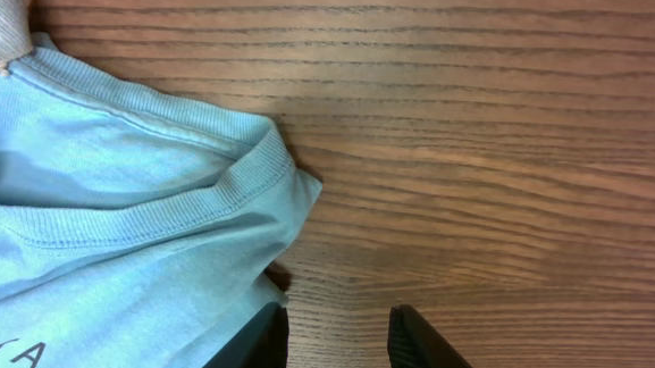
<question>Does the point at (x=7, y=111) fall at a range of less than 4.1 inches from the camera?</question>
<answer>no</answer>
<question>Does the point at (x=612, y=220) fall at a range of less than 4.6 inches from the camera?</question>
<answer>no</answer>
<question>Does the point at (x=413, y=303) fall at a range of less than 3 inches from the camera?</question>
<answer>no</answer>
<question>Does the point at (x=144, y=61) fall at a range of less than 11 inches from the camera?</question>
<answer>yes</answer>
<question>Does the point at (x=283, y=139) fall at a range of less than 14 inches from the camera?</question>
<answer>yes</answer>
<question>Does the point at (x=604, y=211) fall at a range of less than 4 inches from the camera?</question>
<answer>no</answer>
